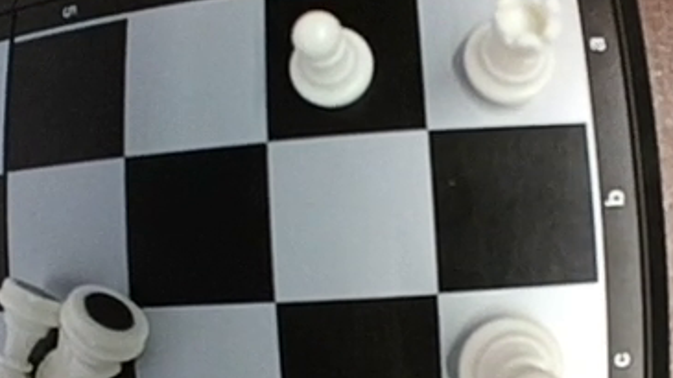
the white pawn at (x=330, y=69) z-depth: 11.0 cm.
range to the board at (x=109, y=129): 12.3 cm.
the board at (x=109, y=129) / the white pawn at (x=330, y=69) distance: 5.1 cm.
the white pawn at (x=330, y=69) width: 1.6 cm.
